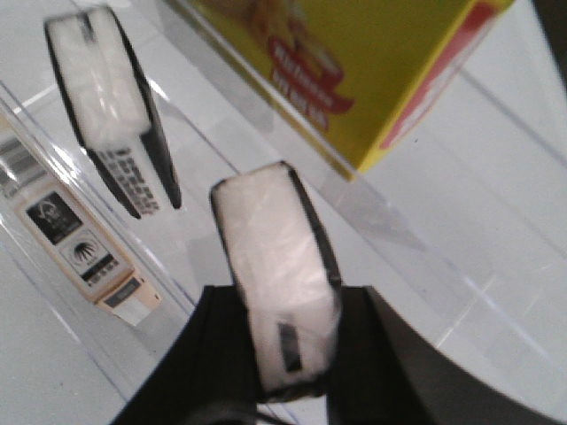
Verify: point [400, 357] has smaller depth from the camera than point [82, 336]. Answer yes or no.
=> yes
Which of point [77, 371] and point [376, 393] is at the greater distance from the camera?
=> point [77, 371]
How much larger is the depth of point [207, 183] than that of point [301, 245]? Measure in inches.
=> 8.3 inches
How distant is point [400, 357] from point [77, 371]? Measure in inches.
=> 9.2 inches
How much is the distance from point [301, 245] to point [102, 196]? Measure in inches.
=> 9.1 inches
